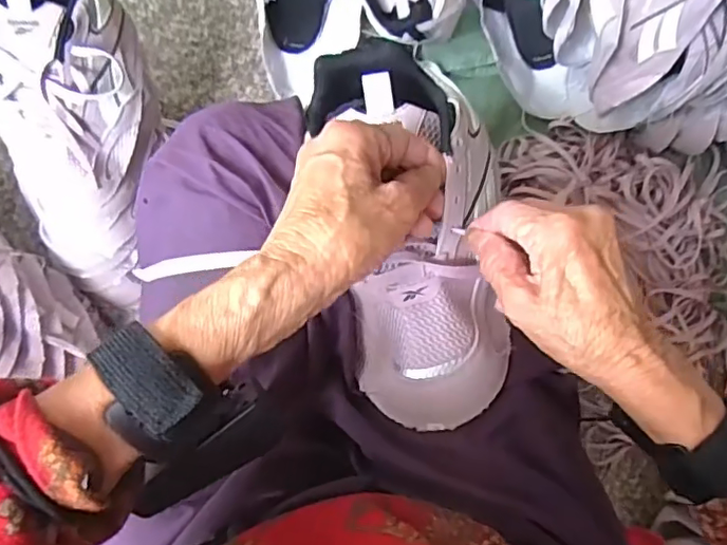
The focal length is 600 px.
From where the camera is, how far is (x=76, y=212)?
634 millimetres

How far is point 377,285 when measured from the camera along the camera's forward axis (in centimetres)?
35.3

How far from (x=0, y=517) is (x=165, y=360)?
0.223ft

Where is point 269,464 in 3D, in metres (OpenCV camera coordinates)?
(-0.053, 0.110, 0.348)

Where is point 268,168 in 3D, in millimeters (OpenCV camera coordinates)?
(-54, -60, 350)

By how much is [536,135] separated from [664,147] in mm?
164

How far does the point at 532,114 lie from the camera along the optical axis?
31.13 inches

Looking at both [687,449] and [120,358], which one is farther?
[687,449]

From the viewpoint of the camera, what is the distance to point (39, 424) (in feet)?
0.681

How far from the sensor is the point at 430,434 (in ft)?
1.144

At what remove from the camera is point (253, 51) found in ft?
2.619

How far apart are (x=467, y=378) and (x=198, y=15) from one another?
0.668m

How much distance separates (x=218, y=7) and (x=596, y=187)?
1.773 feet

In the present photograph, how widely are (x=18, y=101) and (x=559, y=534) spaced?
553mm

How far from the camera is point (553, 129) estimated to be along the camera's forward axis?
77.5cm

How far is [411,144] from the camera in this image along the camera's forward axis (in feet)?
1.035

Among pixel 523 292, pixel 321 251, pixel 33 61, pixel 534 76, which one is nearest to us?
pixel 321 251

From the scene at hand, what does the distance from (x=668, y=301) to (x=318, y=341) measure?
1.785 feet

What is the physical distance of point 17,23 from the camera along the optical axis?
0.513 metres

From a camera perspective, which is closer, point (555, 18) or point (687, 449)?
point (687, 449)

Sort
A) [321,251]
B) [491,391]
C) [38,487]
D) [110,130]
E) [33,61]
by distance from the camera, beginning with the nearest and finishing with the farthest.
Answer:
[38,487] → [321,251] → [491,391] → [33,61] → [110,130]

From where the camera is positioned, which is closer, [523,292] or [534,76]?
[523,292]

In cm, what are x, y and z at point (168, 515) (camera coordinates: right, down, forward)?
(-10.3, 13.0, 32.9)
